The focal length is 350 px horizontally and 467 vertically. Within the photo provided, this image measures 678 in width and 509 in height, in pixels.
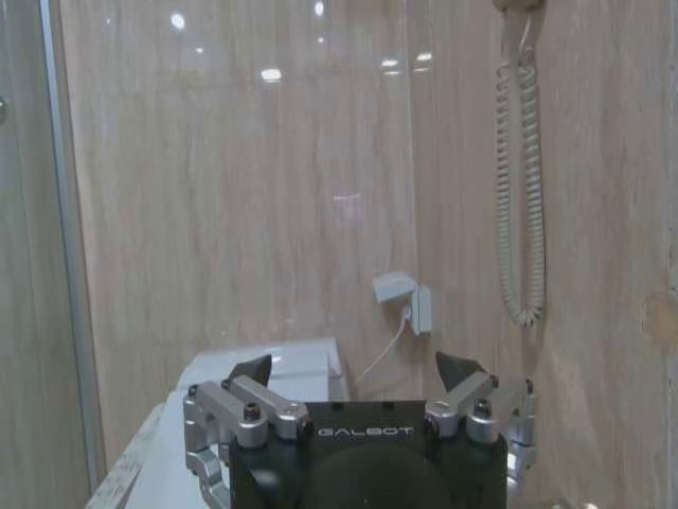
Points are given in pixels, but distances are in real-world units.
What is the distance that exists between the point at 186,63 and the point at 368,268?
62.3 cm

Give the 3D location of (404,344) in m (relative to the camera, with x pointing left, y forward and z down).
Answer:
(-0.169, 0.937, 0.178)

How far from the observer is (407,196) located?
35.79 inches

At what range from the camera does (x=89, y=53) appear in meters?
0.877

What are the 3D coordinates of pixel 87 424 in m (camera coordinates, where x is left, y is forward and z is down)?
(0.684, 0.903, 0.337)

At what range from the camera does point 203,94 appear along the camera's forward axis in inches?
34.92

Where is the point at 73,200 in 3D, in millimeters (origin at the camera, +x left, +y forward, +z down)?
(701, 880, -109)

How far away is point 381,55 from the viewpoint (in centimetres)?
89.2

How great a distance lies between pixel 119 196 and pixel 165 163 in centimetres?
14.0

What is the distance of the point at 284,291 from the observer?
0.915 meters

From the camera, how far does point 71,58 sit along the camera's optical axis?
876 millimetres

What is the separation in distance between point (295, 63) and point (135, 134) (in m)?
0.442

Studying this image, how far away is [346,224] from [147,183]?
0.530 metres

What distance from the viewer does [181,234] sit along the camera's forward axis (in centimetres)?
89.8

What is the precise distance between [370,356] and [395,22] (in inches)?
26.32

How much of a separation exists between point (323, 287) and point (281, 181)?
23.9 cm

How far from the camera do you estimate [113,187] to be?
0.890 metres

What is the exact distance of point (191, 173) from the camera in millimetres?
894
